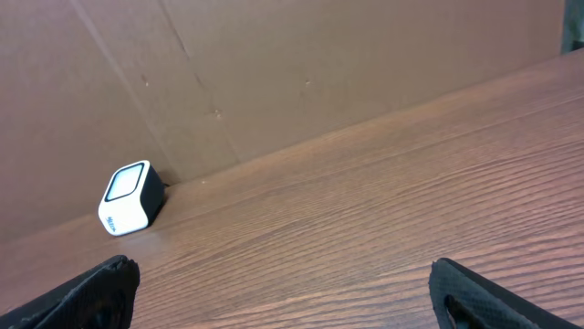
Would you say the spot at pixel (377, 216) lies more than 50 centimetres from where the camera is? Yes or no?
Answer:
No
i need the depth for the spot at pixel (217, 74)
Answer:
56.7 centimetres
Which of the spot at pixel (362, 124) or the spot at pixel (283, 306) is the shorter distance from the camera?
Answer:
The spot at pixel (283, 306)
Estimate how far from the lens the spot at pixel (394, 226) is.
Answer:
33.4 centimetres
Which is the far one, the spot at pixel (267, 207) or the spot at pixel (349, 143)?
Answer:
The spot at pixel (349, 143)
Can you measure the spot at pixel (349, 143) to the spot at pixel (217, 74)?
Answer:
28.3 centimetres
